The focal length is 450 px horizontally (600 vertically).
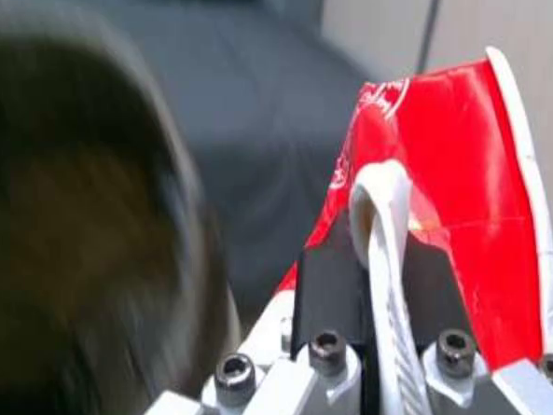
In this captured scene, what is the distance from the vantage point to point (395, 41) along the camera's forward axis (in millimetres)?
1065

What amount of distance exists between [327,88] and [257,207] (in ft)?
0.986

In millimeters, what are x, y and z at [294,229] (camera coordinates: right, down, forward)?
(31, 29, 778)

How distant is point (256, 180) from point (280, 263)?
0.410 ft

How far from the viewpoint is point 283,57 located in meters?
1.030

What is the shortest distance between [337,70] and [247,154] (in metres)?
0.405

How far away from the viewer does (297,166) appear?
0.751 meters

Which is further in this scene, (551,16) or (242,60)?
(242,60)

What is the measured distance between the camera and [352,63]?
108.9 cm

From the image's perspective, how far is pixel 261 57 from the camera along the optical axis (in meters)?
1.003

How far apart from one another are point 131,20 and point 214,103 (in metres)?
0.394

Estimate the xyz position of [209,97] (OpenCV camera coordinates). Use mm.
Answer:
(-111, -137, 786)

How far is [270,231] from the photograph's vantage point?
75.9cm

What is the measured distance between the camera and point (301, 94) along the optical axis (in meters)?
0.876

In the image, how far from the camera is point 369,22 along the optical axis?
1.155m
